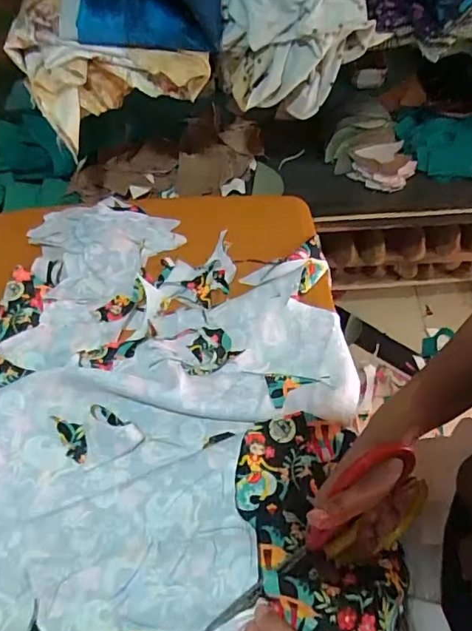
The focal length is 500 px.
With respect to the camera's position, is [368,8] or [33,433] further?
[368,8]

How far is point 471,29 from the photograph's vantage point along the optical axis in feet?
2.058

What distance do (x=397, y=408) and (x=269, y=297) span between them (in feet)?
0.744

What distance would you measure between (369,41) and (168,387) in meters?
0.514

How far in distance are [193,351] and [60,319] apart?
0.164 meters

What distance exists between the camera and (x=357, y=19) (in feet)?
1.957

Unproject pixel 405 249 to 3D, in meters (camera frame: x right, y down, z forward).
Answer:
(0.348, -0.135, 1.012)

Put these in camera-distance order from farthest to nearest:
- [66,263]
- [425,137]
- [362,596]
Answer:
[425,137] > [66,263] > [362,596]

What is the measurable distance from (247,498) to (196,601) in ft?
0.343

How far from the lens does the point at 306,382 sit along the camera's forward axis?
55.3 cm

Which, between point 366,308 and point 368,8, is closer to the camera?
point 368,8

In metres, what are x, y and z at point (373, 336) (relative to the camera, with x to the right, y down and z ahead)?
(0.366, 0.055, 1.324)

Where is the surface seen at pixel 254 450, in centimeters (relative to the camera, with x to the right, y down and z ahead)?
(1.9, 13.9, 51.9)

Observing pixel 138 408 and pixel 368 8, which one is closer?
pixel 138 408

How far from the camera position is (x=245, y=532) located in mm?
451

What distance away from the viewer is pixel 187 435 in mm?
531

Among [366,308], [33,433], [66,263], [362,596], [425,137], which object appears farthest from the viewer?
[366,308]

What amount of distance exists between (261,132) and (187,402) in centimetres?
55.4

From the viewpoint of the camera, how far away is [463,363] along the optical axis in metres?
0.406

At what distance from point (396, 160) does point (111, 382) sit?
1.950ft

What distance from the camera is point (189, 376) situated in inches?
21.73

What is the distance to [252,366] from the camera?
566 mm

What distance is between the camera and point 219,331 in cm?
58.6
